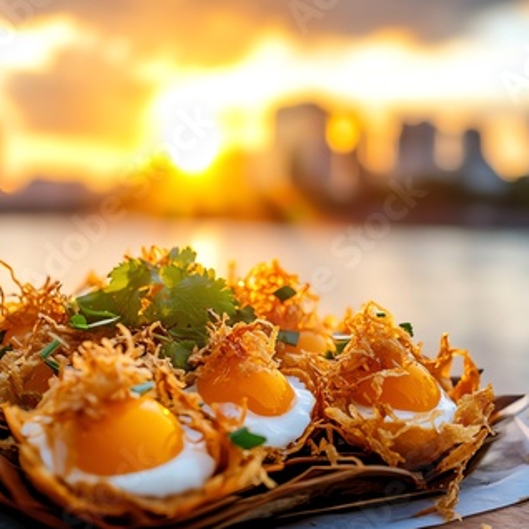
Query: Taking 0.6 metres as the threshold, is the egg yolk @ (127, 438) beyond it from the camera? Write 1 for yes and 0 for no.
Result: 0
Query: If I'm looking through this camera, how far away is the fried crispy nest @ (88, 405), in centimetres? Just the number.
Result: 32.0
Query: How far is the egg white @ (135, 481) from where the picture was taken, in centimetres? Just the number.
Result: 31.9
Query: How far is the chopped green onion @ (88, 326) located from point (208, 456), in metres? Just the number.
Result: 0.085
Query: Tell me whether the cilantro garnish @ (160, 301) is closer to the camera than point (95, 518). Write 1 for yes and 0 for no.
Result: 0
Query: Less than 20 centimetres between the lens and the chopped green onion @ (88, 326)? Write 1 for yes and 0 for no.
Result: 0
